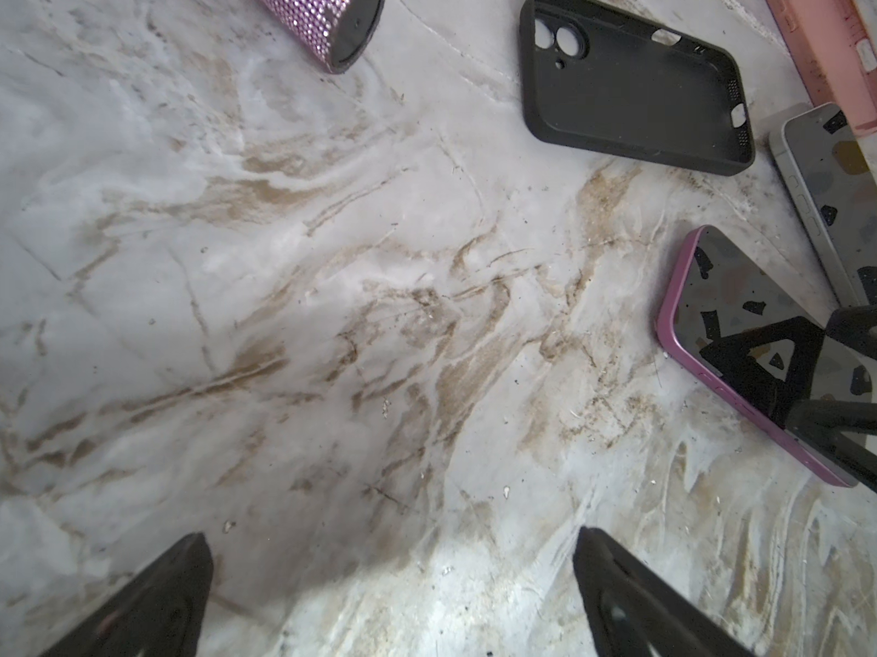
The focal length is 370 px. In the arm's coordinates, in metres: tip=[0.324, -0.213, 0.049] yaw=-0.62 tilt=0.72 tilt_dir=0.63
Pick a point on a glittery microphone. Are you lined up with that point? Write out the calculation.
Glittery microphone: pixel (334, 26)
Where the gripper would land if lowered vertically: (359, 521)
Error right in the picture ≈ -0.018 m
Error up in the picture ≈ 0.161 m
Picture right, in the arm's axes = (cos(yaw), sin(yaw)) = (cos(-0.62), sin(-0.62)) = (0.814, -0.581)
Picture up, in the arm's axes = (-sin(yaw), cos(yaw)) = (0.581, 0.814)
Move = error right × picture right + error up × picture up = -0.018 × (0.814, -0.581) + 0.161 × (0.581, 0.814) = (0.079, 0.142) m
Goal = tip + move = (0.324, -0.213) + (0.079, 0.142) = (0.403, -0.071) m
Distance to move = √(0.079² + 0.142²) = 0.162 m
Lined up (within 0.02 m)? 0.162 ≥ 0.02, so no
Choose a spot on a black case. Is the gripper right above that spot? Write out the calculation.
Black case: pixel (641, 99)
Where the gripper would land if lowered vertically: (359, 521)
Error right in the picture ≈ 0.154 m
Error up in the picture ≈ 0.199 m
Picture right, in the arm's axes = (cos(yaw), sin(yaw)) = (cos(-0.62), sin(-0.62)) = (0.814, -0.581)
Picture up, in the arm's axes = (-sin(yaw), cos(yaw)) = (0.581, 0.814)
Move = error right × picture right + error up × picture up = 0.154 × (0.814, -0.581) + 0.199 × (0.581, 0.814) = (0.241, 0.073) m
Goal = tip + move = (0.324, -0.213) + (0.241, 0.073) = (0.565, -0.140) m
Distance to move = √(0.241² + 0.073²) = 0.252 m
Lined up (within 0.02 m)? 0.252 ≥ 0.02, so no
